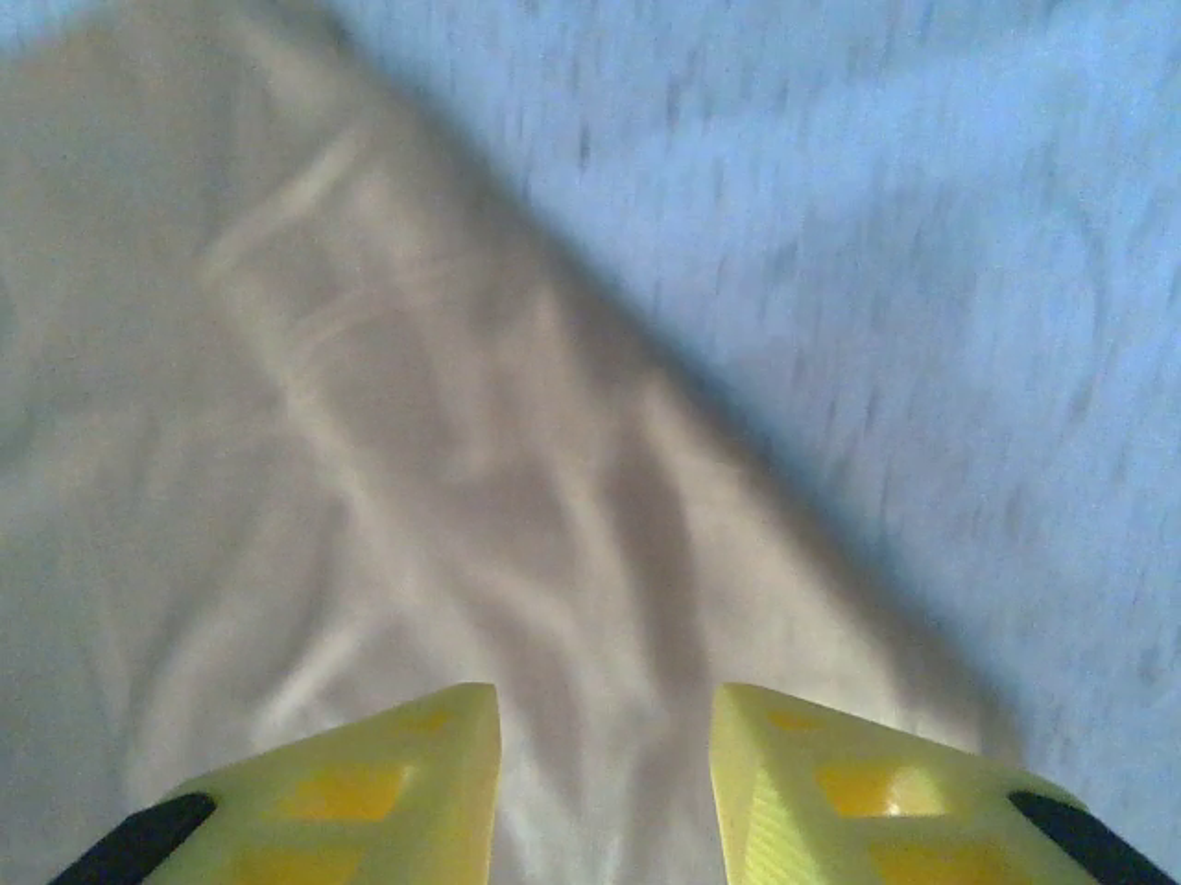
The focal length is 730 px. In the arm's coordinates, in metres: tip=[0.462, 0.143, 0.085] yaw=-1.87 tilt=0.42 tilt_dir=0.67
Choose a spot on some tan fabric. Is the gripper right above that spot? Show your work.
Tan fabric: pixel (345, 460)
Going straight down, the gripper lands at: (715, 537)
Offset right in the picture: about -0.097 m
Offset up in the picture: about 0.011 m
Picture right, in the arm's axes = (cos(yaw), sin(yaw)) = (cos(-1.87), sin(-1.87)) = (-0.295, -0.956)
Picture up, in the arm's axes = (-sin(yaw), cos(yaw)) = (0.956, -0.295)
Move = offset right * picture right + offset up * picture up = -0.097 * (-0.295, -0.956) + 0.011 * (0.956, -0.295) = (0.039, 0.089) m
New position = tip + move = (0.462, 0.143) + (0.039, 0.089) = (0.501, 0.232) m
Distance to move = sqrt(0.039^2 + 0.089^2) = 0.097 m
Lined up (within 0.02 m)? 0.097 >= 0.02, so no
